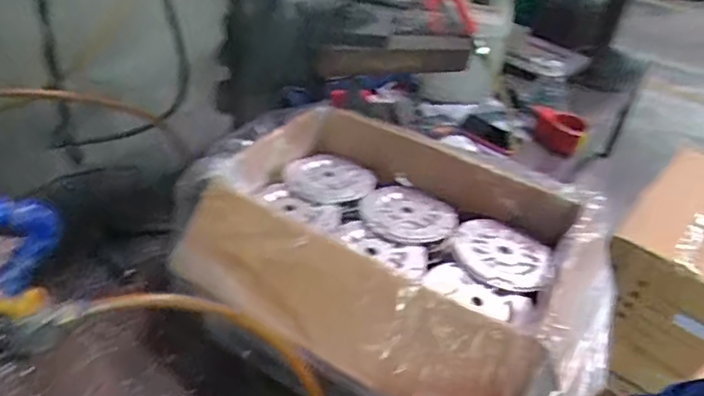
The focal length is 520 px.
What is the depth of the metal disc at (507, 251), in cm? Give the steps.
Edge pixels: (453, 236), (547, 278)
Real size ~ 13.9 cm
Size in pixels = sqrt((547 - 453)**2 + (278 - 236)**2) = 103 px
Distance = focal length * real size / size in pixels = 520 * 13.9 / 103 = 70.2 cm
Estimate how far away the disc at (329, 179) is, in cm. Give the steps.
Edge pixels: (283, 179), (377, 179)
Real size ~ 14.8 cm
Size in pixels = 377 - 283 = 94 px
Distance = focal length * real size / size in pixels = 520 * 14.8 / 94 = 81.9 cm
